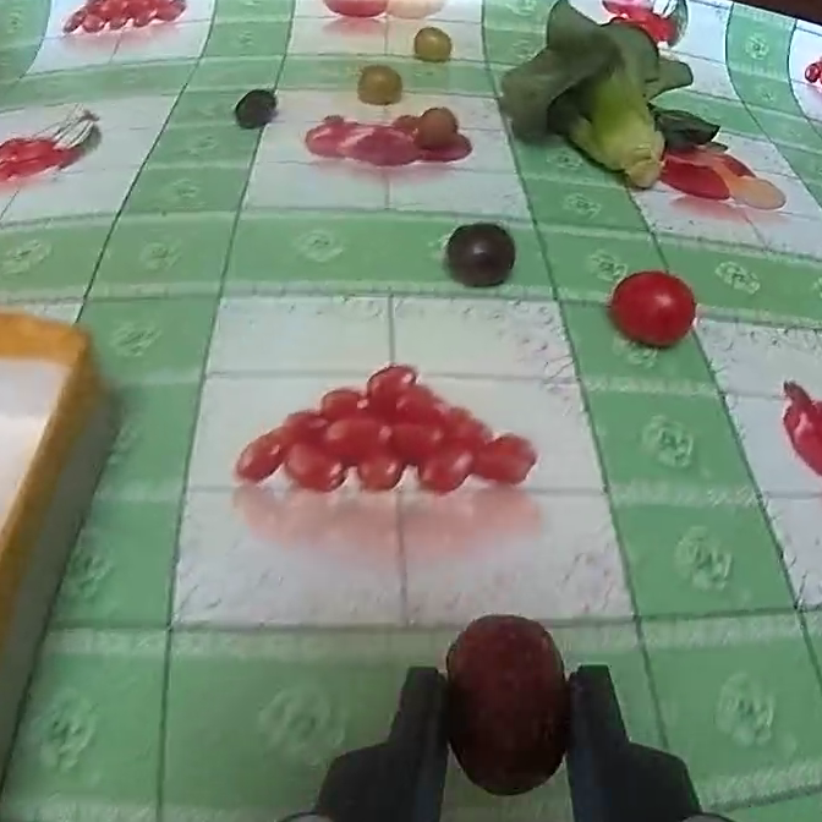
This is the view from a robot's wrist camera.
the red tomato at pixel 652,306 aperture needed:
3.4 cm.
farther object (the dark round fruit at pixel 503,666 | the red tomato at pixel 652,306):
The red tomato.
